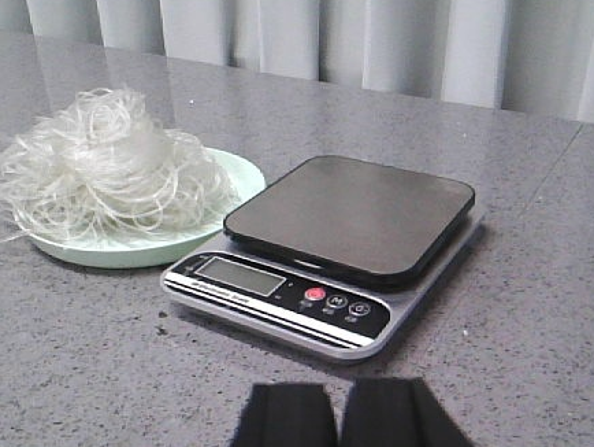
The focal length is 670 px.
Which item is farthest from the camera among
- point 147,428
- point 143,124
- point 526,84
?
point 526,84

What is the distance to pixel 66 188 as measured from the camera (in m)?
0.48

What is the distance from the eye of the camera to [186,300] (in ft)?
1.30

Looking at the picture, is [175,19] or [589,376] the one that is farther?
[175,19]

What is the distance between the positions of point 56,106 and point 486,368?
58.6cm

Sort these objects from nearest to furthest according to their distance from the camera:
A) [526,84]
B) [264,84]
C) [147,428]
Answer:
1. [147,428]
2. [526,84]
3. [264,84]

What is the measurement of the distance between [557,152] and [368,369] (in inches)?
14.30

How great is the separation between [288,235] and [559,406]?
0.610 feet

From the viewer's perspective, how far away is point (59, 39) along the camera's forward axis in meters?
1.04

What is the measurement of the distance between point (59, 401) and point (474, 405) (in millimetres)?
213

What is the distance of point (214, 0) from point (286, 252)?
0.58 m

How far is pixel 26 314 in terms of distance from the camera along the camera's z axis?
0.42 metres

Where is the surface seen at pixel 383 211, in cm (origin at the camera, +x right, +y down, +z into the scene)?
(5.8, -0.8, 44.9)

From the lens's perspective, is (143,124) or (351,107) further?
(351,107)

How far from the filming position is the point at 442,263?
41.9 cm

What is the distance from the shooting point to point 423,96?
0.82 m

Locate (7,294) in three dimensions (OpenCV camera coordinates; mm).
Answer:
(-185, 45, 441)

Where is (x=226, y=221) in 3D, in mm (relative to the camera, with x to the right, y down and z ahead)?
(-46, -1, 445)

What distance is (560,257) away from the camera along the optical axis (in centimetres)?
46.3

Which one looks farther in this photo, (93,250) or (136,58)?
(136,58)

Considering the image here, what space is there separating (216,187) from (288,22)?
1.332 feet

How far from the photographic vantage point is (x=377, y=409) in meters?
0.10

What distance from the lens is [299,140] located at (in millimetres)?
668
